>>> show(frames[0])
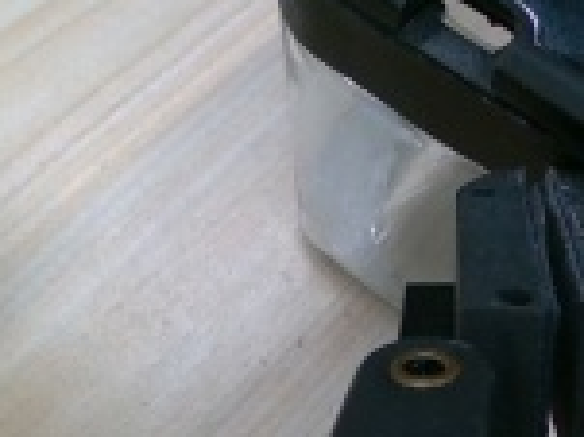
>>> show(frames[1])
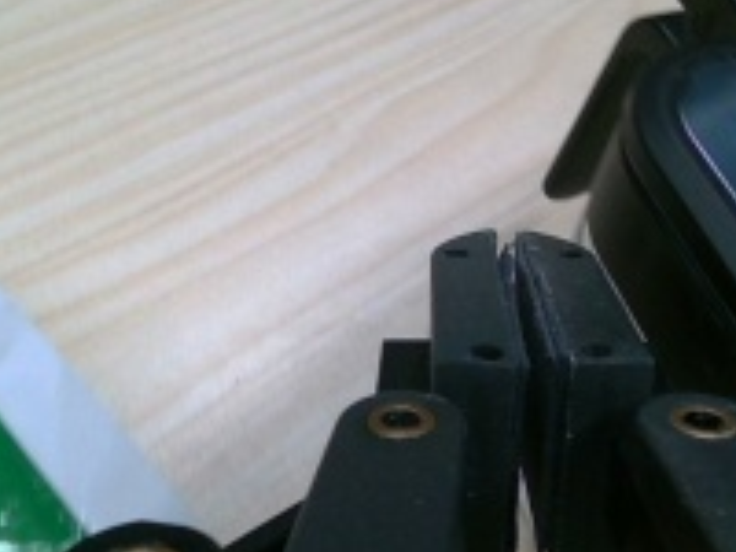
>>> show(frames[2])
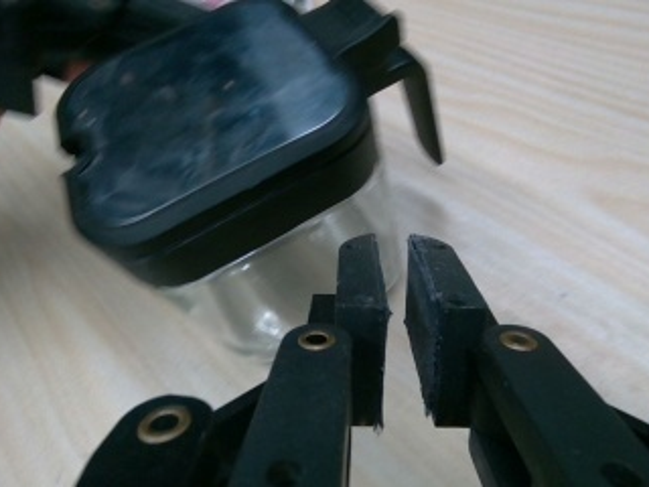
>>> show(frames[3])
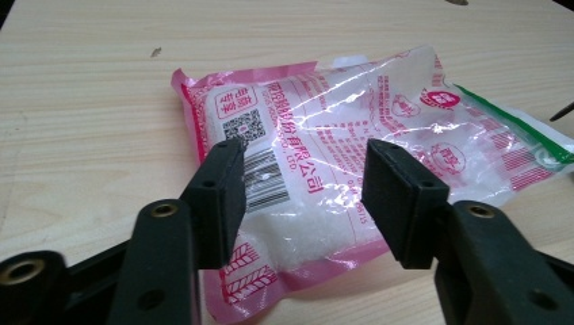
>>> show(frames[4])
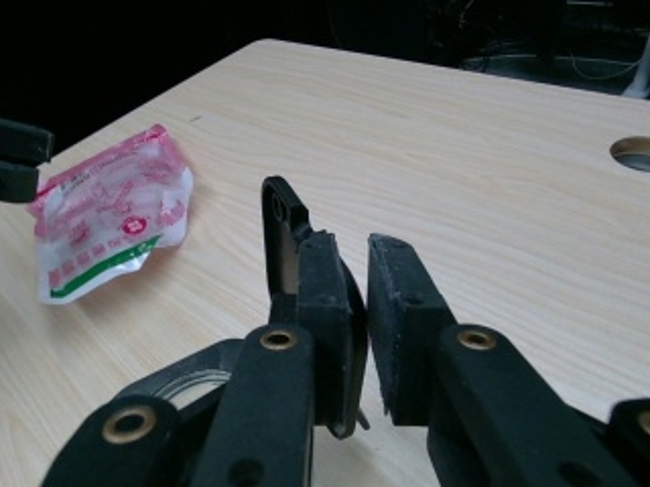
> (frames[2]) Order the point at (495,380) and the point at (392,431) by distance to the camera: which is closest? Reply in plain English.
When the point at (495,380) and the point at (392,431) are compared by distance to the camera, the closer is the point at (495,380).
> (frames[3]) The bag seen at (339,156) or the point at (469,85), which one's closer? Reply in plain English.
Of the point at (469,85) and the bag seen at (339,156), the shallower in depth is the bag seen at (339,156).
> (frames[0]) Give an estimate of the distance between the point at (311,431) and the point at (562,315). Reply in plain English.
A string stretched from the point at (311,431) to the point at (562,315) would measure 9.1 centimeters.
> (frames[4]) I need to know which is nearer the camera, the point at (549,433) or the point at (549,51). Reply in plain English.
The nearer to the camera, of the point at (549,433) and the point at (549,51), is the point at (549,433).
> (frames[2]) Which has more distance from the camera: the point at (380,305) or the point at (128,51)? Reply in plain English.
Of the point at (128,51) and the point at (380,305), the camera is farther from the point at (128,51).
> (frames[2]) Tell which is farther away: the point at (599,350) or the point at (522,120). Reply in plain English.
Comparing the point at (522,120) and the point at (599,350), the more distant object is the point at (522,120).
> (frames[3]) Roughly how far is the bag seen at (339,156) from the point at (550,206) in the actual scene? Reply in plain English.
The actual distance between the bag seen at (339,156) and the point at (550,206) is close to 17.1 centimeters.
